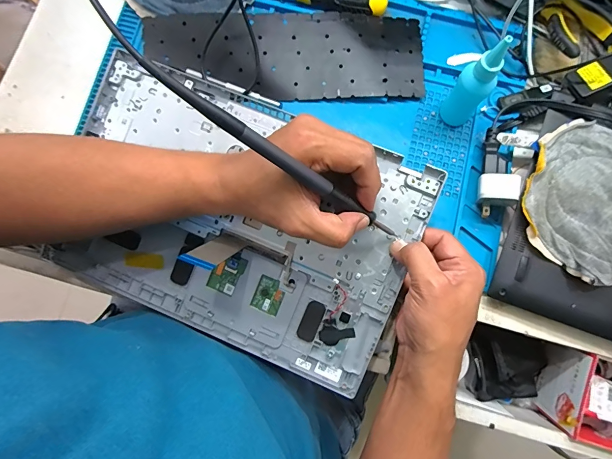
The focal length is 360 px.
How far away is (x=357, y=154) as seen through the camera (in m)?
0.260

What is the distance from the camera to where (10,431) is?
211 mm

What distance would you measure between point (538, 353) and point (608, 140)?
26.6 cm

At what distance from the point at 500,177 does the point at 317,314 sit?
0.761 ft

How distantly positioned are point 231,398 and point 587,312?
1.150 ft

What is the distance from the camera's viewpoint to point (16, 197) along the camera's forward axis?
0.956ft

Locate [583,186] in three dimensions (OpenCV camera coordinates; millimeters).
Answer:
(277, -42, 334)

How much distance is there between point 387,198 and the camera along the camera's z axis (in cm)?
33.9

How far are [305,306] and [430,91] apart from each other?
0.284 meters

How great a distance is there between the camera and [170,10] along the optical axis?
426 mm

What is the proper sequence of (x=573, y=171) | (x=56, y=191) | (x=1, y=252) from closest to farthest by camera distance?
(x=56, y=191) < (x=573, y=171) < (x=1, y=252)

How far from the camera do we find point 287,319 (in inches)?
14.26

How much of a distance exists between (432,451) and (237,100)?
1.217 feet

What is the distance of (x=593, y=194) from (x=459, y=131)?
0.490ft

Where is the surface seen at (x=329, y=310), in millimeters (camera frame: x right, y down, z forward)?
(24, 80, 351)

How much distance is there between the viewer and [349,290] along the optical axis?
13.66 inches

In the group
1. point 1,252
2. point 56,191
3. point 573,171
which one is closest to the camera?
point 56,191

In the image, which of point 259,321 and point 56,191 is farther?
point 259,321

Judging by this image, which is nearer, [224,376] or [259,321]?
[224,376]

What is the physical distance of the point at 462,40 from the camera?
41.3 cm

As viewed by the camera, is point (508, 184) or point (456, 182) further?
point (456, 182)

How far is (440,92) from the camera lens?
1.336 ft

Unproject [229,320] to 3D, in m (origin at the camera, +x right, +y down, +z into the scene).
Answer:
(-0.077, 0.093, 0.372)
